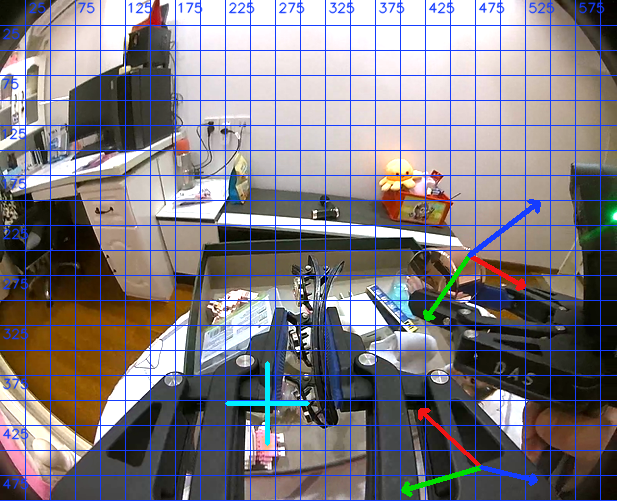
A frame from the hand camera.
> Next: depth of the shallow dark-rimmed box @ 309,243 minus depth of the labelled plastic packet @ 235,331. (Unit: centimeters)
10.8
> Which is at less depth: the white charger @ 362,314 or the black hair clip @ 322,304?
black hair clip
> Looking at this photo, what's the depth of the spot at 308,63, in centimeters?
84.3
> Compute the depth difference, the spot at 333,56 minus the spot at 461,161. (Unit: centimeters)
-28.1
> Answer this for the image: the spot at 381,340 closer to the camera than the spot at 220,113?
Yep
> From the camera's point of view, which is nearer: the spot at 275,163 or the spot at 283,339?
spot at 283,339
